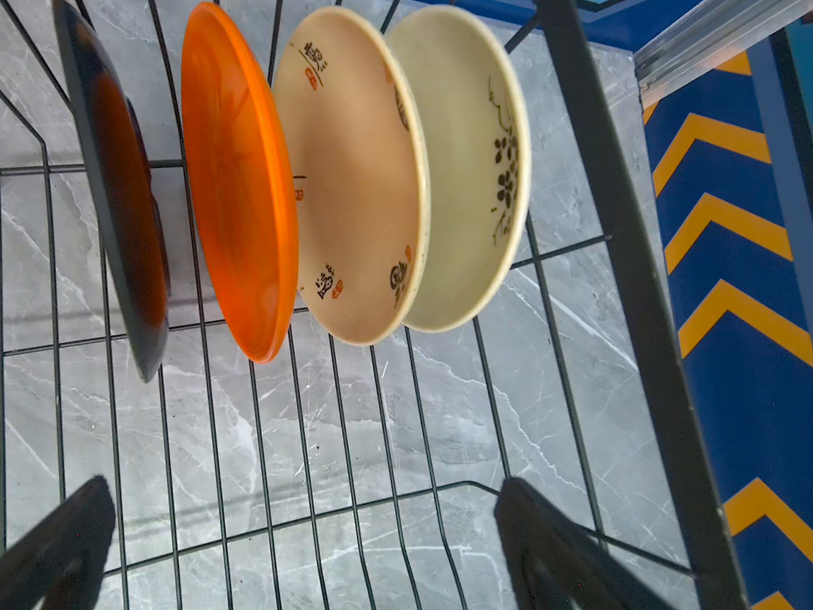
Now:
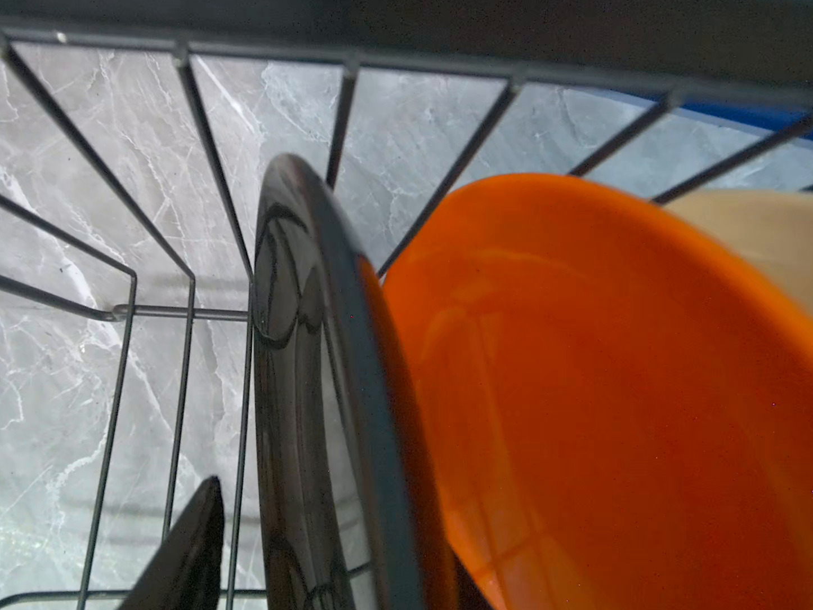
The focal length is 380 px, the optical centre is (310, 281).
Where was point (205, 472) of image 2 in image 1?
[84, 285]
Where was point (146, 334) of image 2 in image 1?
[17, 199]
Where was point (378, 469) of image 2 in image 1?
moved
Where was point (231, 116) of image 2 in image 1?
hidden
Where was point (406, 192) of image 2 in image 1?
hidden
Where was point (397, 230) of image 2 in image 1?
hidden
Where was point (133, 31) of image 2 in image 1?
out of view
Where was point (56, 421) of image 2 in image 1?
out of view
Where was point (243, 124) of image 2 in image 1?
hidden
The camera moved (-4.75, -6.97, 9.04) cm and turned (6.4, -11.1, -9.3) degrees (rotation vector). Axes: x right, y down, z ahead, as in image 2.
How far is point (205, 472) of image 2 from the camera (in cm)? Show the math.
Match in image 1: (84, 285)
Lens distortion: small, but non-square pixels can throw off triangulation
Estimated depth ≈ 17.2 cm
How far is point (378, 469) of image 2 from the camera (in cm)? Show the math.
Match in image 1: it moved, so can't triangulate
Estimated depth ≈ 4.3 cm
